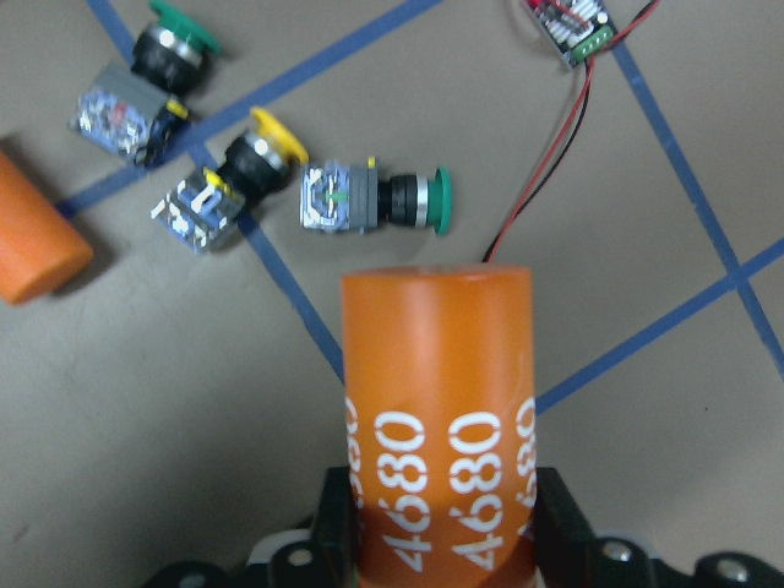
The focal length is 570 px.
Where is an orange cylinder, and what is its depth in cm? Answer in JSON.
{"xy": [439, 337], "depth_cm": 11.5}
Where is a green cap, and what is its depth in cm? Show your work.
Position in the image: (439, 189)
Endpoints: (438, 234), (440, 167)
Size in the image = sqrt((440 - 438)**2 + (234 - 167)**2) = 67 px
True size ~ 3.5 cm
Distance = focal length * true size / size in the image = 570 * 3.5 / 67 = 29.8 cm
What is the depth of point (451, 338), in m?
0.115
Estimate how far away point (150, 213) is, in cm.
30.4
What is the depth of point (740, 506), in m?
0.375
